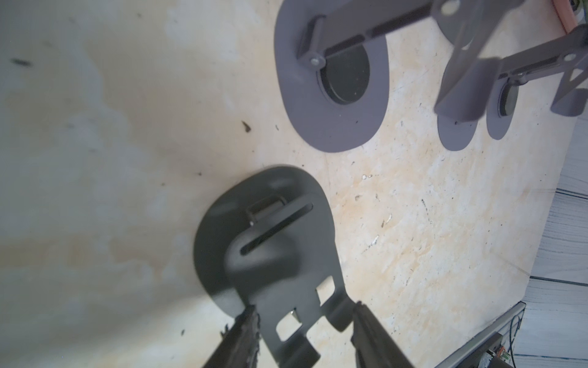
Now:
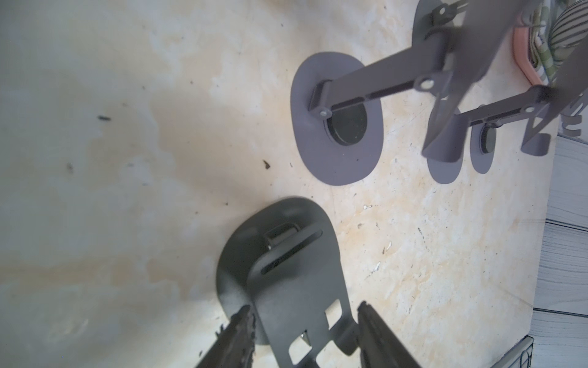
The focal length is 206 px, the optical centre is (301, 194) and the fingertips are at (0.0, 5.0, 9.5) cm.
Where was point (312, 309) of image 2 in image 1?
[302, 287]
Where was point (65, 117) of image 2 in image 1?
out of view
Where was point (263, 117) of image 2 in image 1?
[240, 66]
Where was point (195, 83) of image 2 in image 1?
[145, 16]
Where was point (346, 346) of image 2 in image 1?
[338, 321]
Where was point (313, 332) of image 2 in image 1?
[303, 309]
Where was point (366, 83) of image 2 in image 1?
[367, 14]
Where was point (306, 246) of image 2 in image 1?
[294, 220]
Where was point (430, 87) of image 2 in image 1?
[454, 12]
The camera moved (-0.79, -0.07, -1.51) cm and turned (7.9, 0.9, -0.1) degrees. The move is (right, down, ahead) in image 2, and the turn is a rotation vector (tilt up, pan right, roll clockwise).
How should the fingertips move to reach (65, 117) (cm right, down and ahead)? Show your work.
In image 1: out of view, so can't triangulate
Depth by eye ≈ 7.5 cm
Right of the camera = (x − centre x) × depth / focal length = (65 − 301) × 7.5 / 206 = -8.6 cm
Down from the camera = (y − centre y) × depth / focal length = (117 − 194) × 7.5 / 206 = -2.8 cm
Offset = (right, down, depth) − fingertips = (-8.6, -2.8, 7.5) − (0.0, 5.0, 9.5) = (-8.6, -7.8, -2.0) cm
Is that point where the fingertips would close? no
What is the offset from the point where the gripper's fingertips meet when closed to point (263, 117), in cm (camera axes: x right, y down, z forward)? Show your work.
In image 1: (240, 66)
Lens distortion: small
With the camera's turn undone = (240, 66) rotated by (-7.9, -0.9, 0.1) degrees = (241, 102)
Disparity in x = 241 − 263 = -22 px
Pixels from centre = 241 − 301 = -60 px
Depth = (focal length × move right − pixels from centre × move ahead) / disparity = (206 × (-0.79) − (-60) × (-1.51)) / (-22) = (-162.74 − 90.6) / (-22) = -253.34 / (-22) = 11.5 cm
Right of the camera ≈ -2.1 cm
Down from the camera ≈ -4.1 cm
Offset = (right, down, depth) − fingertips = (-2.1, -4.1, 11.5) − (0.0, 5.0, 9.5) = (-2.1, -9.1, 2.0) cm
Is that point where the fingertips would close? no
